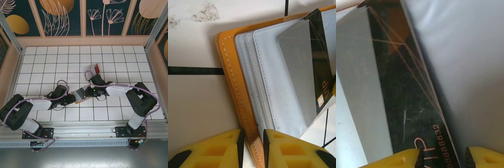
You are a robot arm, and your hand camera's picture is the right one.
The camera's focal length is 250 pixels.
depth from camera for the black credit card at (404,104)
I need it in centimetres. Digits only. 10.2
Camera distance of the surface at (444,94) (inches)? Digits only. 3.7
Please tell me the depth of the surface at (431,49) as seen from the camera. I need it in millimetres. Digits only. 93
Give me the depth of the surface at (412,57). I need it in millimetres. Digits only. 94
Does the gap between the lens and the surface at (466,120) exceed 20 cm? No
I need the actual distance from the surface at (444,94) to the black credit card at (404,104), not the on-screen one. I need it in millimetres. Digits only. 18
